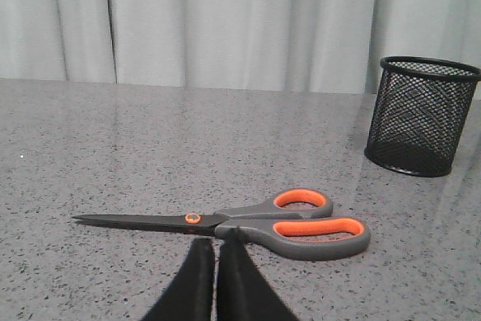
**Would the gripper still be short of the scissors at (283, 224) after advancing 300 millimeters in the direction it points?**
no

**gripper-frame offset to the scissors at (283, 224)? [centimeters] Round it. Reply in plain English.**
The fingertips will meet the scissors at (283, 224) after a gripper-frame move of 5 centimeters to the right, 7 centimeters down and 14 centimeters forward.

